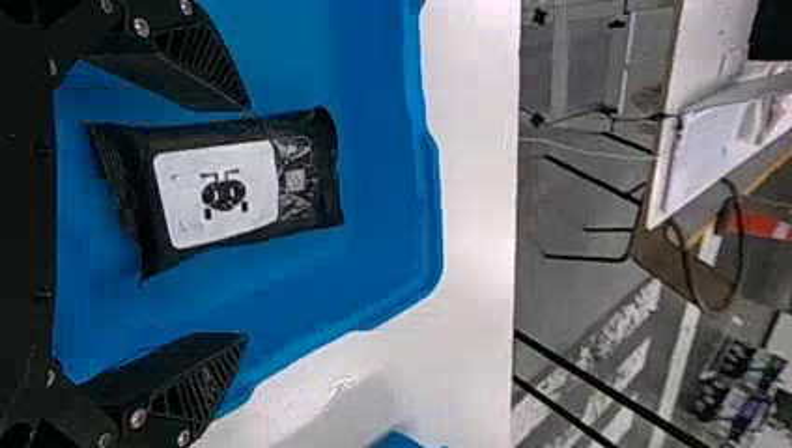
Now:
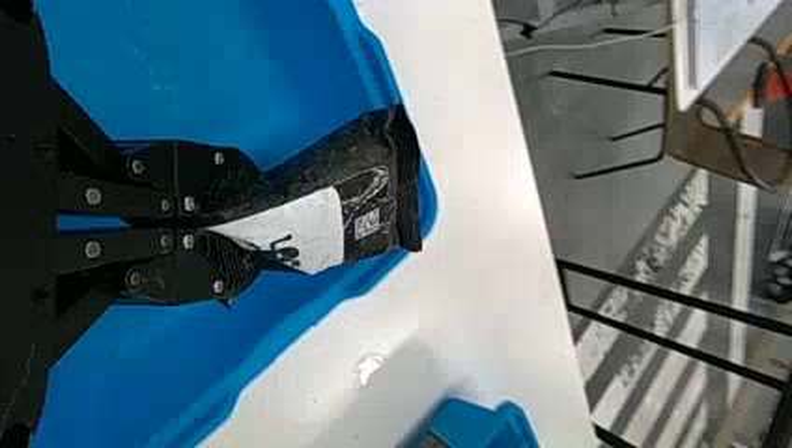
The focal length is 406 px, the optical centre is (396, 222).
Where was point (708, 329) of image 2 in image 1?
[631, 429]
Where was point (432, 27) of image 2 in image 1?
[469, 125]
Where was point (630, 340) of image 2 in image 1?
[558, 422]
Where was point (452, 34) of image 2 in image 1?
[483, 134]
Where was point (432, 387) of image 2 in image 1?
[384, 419]
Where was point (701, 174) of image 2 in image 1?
[655, 283]
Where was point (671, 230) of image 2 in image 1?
[619, 326]
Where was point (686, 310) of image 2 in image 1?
[615, 406]
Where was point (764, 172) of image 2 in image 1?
[708, 297]
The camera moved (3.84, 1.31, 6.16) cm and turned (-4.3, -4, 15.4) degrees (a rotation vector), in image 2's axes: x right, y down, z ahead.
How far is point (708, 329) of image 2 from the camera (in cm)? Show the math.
In image 1: (631, 429)
Lens distortion: small
With the camera's turn undone = (631, 429) rotated by (4.3, 4, -15.4) degrees = (707, 327)
Parallax in y = 327 - 329 = -2 px, too small to triangulate
Estimated depth ≈ 425.2 cm
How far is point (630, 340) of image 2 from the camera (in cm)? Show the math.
In image 1: (558, 422)
Lens distortion: small
With the camera's turn undone = (558, 422) rotated by (4.3, 4, -15.4) degrees = (630, 338)
Parallax in y = 338 - 340 = -2 px, too small to triangulate
Estimated depth ≈ 292.3 cm
